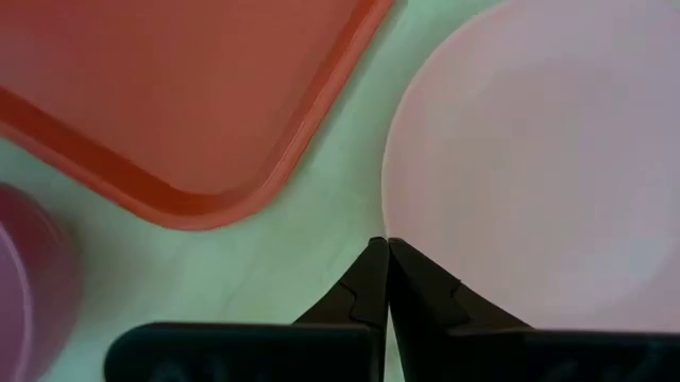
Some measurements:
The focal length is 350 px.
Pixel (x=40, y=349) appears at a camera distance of 18.2 cm.
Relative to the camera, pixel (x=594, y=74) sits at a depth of 23.2 cm.
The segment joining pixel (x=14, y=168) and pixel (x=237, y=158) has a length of 14.5 cm.
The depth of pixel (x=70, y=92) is 22.1 cm.
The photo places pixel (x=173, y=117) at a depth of 22.4 cm.
